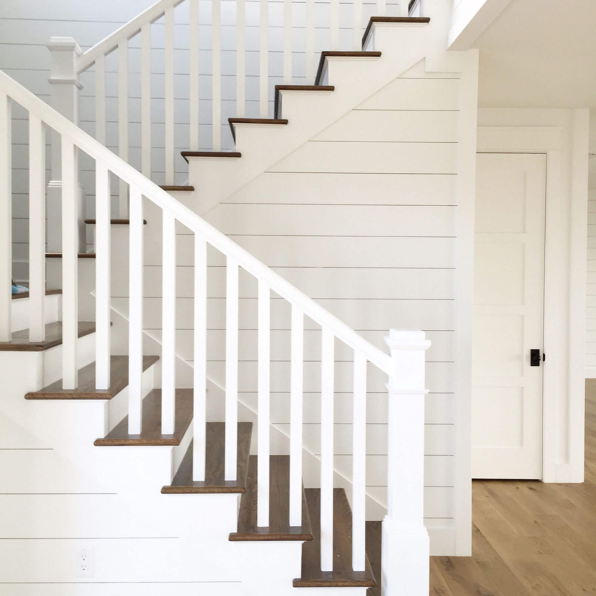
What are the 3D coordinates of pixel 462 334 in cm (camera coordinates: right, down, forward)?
(80, 18, 246)

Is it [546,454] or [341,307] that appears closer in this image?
[341,307]

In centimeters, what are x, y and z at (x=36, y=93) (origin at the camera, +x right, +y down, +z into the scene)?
(-170, -133, 328)

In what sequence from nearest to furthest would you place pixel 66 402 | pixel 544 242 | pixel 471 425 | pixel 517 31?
pixel 66 402 → pixel 517 31 → pixel 471 425 → pixel 544 242

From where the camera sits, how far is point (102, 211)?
1.66 metres

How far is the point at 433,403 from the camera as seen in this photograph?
2498mm

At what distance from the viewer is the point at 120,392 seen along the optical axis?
1.86m

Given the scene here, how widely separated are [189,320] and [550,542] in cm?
213

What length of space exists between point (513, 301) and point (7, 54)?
3.67m

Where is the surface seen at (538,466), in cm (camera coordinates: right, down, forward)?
(160, 112, 335)

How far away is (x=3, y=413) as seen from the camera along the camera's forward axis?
1.69m

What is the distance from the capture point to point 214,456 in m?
1.98

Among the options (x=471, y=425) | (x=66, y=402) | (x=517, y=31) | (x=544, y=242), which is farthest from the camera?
(x=544, y=242)

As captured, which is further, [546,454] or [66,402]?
[546,454]

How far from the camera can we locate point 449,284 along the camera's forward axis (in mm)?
2482

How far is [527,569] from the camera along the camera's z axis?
2297mm

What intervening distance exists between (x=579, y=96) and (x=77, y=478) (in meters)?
3.27

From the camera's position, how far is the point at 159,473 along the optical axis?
1687 millimetres

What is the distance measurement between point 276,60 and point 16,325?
2.35 m

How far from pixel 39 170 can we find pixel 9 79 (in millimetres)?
317

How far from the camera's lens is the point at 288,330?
251cm

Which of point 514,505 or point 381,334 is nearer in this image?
point 381,334

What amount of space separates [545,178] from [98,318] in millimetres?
2932
